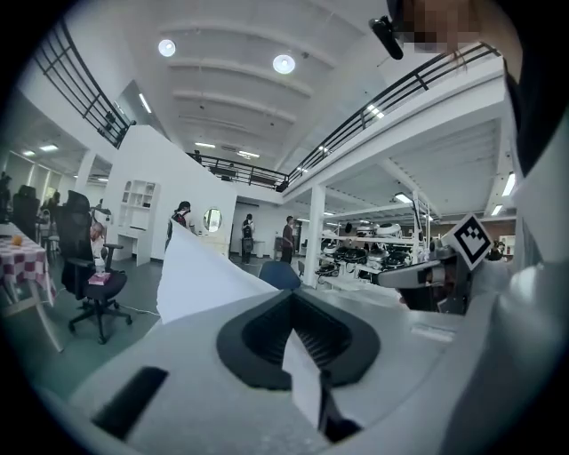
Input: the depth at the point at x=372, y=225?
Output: approximately 1.95 meters
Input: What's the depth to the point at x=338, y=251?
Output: approximately 2.39 meters
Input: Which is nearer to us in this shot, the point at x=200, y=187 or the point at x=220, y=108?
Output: the point at x=200, y=187
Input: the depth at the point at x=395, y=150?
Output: approximately 1.43 meters
